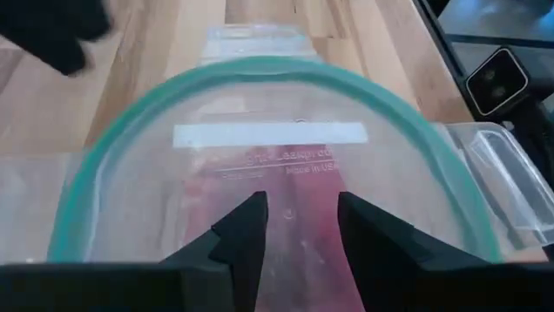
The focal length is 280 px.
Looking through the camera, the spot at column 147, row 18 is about 0.25 m away.
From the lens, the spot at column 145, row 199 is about 0.17 m away.
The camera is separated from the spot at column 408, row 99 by 0.24 m.
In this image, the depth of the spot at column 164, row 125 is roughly 0.20 m.
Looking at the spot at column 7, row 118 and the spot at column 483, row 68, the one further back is the spot at column 483, row 68.
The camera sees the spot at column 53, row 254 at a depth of 0.15 m.
